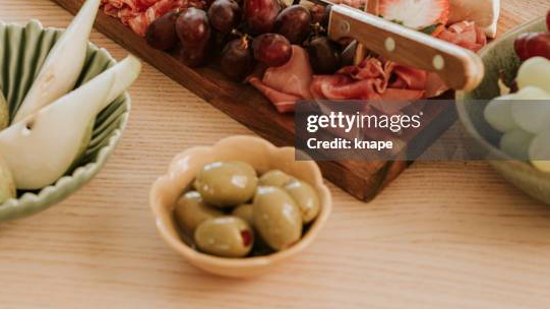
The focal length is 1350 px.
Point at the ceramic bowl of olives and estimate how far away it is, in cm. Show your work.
Position in the image: (240, 205)
Edges: (153, 209), (329, 201)
Span in the image = √((329 − 153)² + (209 − 201)²) = 176 px
Physical span ≈ 8.4 cm
Depth = focal length × physical span ÷ span in the image = 1350 × 8.4 ÷ 176 = 64.4 cm
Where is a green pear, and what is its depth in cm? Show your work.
Position in the image: (60, 129)
Edges: (11, 170), (137, 60)
Span in the image = √((137 − 11)² + (170 − 60)²) = 167 px
Physical span ≈ 8.2 cm
Depth = focal length × physical span ÷ span in the image = 1350 × 8.2 ÷ 167 = 66.3 cm
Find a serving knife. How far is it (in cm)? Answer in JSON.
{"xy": [400, 43], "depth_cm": 67.1}
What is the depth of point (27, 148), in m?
0.660
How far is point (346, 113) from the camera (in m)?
0.712
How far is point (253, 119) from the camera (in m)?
0.741
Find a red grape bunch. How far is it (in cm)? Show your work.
Position in the image: (244, 26)
Edges: (155, 20), (340, 47)
Span in the image = √((340 − 155)² + (47 − 20)²) = 187 px
Physical span ≈ 10.3 cm
Depth = focal length × physical span ÷ span in the image = 1350 × 10.3 ÷ 187 = 74.4 cm
